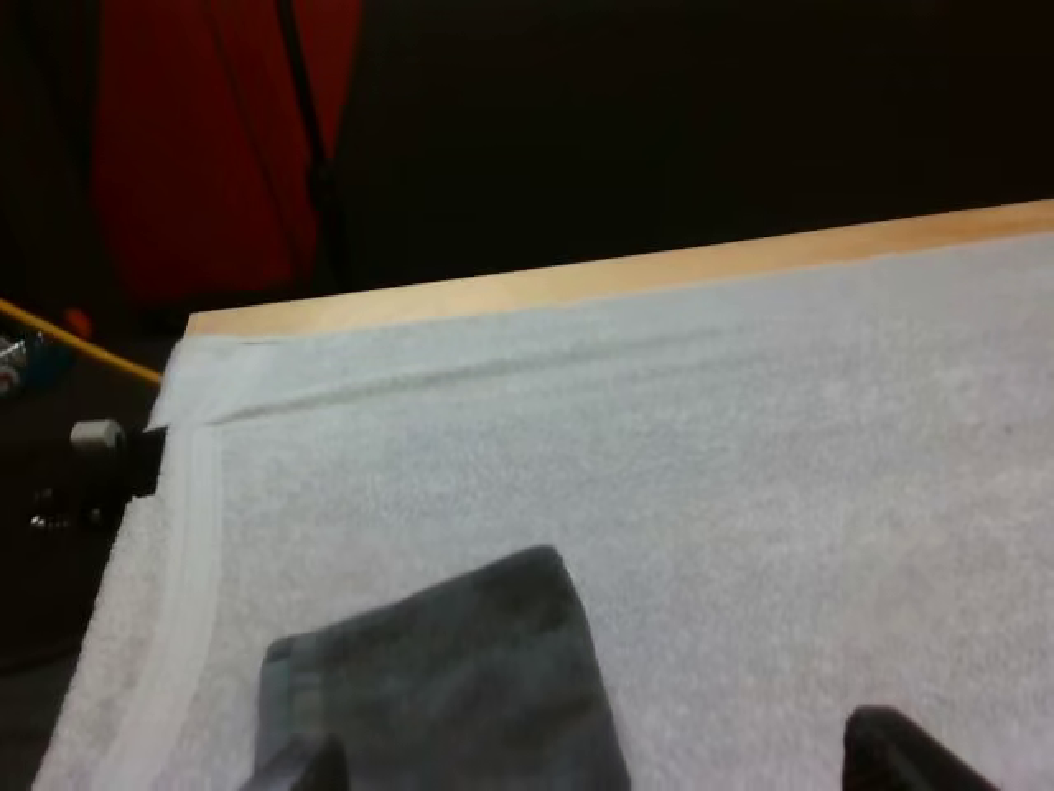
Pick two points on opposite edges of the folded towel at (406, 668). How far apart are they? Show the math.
Physical size ≈ 14.9 cm
Endpoints: (262, 668), (598, 668)
Size in the image = 598 − 262 = 336 px
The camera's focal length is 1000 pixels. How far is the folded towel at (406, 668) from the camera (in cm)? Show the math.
Distance from the camera = focal length × physical size ÷ size in the image = 1000 × 14.9 ÷ 336 = 44.3 cm
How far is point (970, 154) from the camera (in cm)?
109.3
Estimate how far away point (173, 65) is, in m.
1.138
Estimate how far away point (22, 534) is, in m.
0.550
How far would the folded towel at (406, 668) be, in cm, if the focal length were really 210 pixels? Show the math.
Distance from the camera = focal length × physical size ÷ size in the image = 210 × 14.9 ÷ 336 = 9.3 cm
